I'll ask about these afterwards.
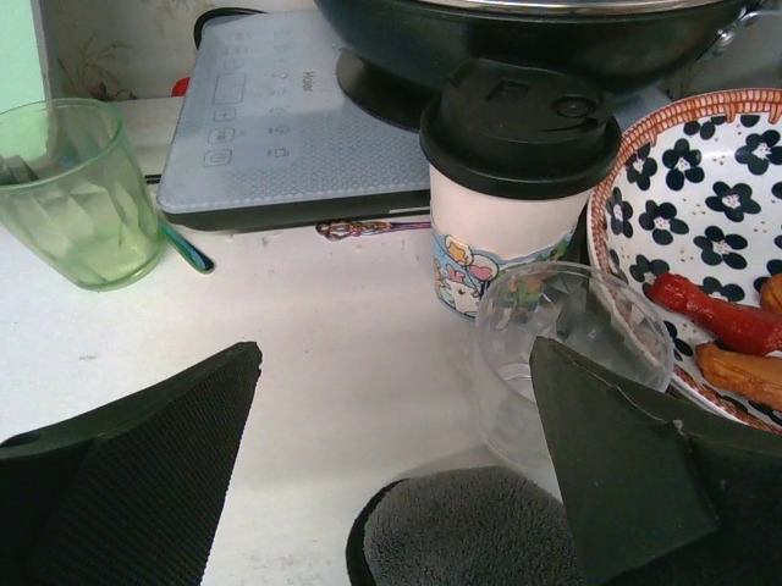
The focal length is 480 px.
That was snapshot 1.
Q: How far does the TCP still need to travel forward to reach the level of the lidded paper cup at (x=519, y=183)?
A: I'd say 7.4cm.
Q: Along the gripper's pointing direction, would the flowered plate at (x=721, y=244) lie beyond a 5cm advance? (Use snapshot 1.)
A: yes
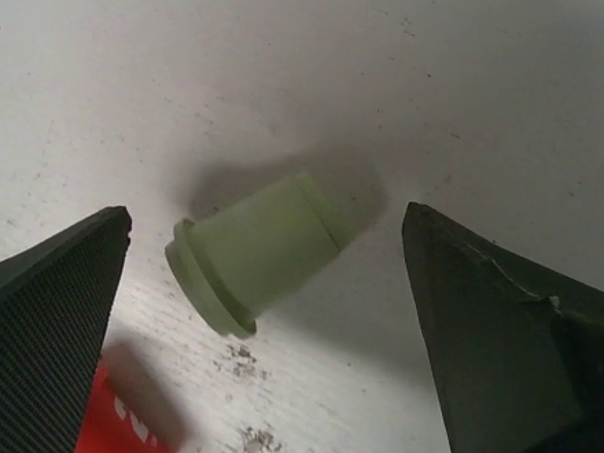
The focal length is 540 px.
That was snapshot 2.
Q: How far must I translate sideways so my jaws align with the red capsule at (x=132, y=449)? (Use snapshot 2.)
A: Roughly 3.2cm to the left.
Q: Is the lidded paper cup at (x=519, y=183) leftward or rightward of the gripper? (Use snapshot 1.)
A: Looks like right.
